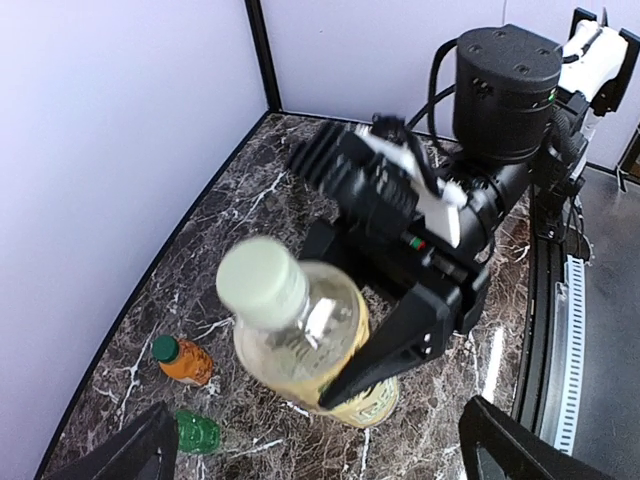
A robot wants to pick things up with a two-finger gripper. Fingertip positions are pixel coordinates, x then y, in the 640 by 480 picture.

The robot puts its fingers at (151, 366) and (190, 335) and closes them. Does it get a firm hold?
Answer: Yes

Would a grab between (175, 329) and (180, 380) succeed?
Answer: Yes

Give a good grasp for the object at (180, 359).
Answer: [[163, 376], [189, 336]]

